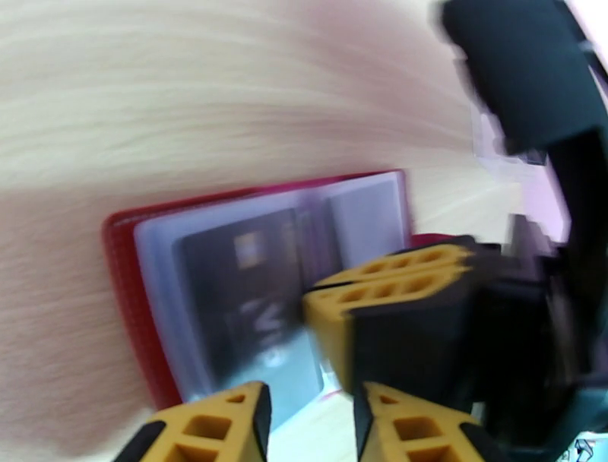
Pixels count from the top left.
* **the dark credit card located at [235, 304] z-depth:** 10.3 centimeters
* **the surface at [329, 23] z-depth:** 14.0 centimeters
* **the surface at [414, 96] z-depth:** 19.5 centimeters
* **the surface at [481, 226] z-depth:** 29.0 centimeters
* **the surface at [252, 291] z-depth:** 10.8 centimeters
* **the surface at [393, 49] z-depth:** 18.0 centimeters
